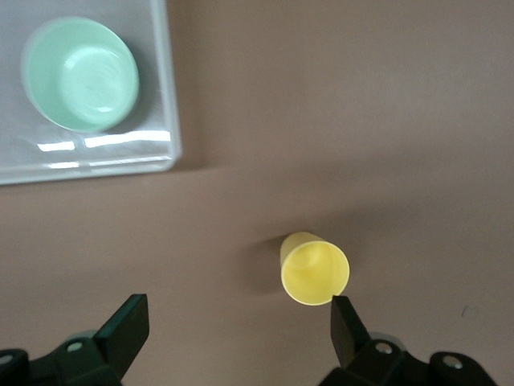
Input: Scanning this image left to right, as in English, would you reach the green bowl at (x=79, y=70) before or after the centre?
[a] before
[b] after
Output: a
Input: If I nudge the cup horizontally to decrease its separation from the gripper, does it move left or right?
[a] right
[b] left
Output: b
